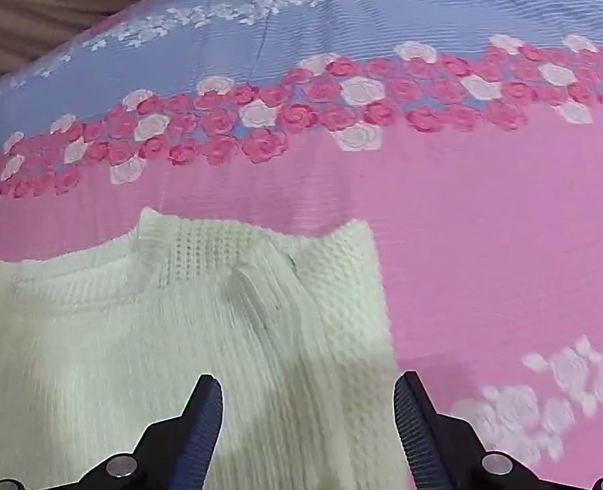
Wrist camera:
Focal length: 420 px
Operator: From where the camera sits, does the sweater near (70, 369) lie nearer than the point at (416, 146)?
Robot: Yep
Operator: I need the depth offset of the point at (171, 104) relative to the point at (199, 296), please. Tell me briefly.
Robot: About 0.139 metres further away.
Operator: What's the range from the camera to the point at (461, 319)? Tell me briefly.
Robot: Approximately 0.212 metres.
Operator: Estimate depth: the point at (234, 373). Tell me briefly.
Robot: The point at (234, 373) sits about 0.190 metres away.
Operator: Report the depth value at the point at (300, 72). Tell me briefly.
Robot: Somewhere near 0.356 metres.
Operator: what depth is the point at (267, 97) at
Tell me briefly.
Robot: Depth: 0.346 metres.
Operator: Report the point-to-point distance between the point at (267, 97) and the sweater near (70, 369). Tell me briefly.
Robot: Around 0.266 metres, point to point.
